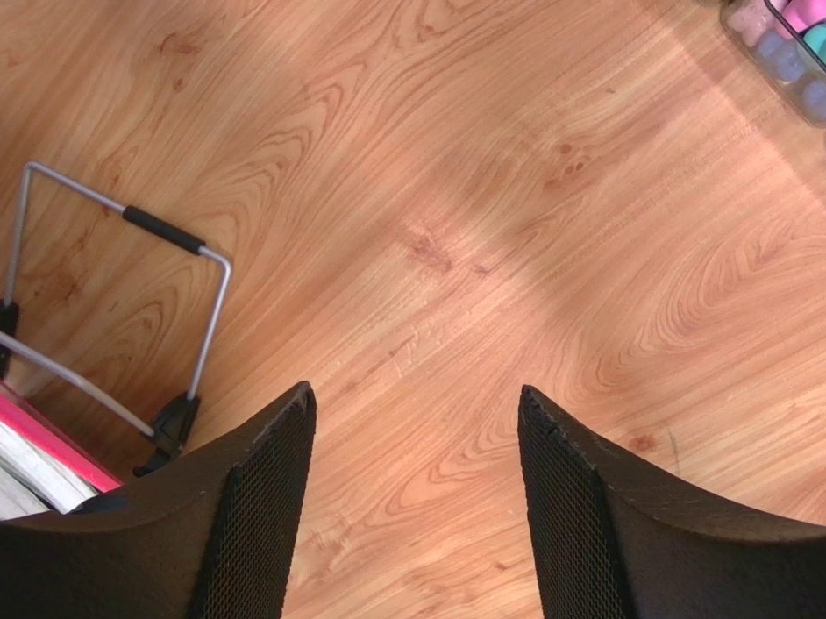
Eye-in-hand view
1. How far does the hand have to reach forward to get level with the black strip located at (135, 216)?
7.6 inches
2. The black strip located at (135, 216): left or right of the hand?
left
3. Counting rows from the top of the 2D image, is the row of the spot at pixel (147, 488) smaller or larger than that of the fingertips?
larger
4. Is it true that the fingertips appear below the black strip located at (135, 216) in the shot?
yes
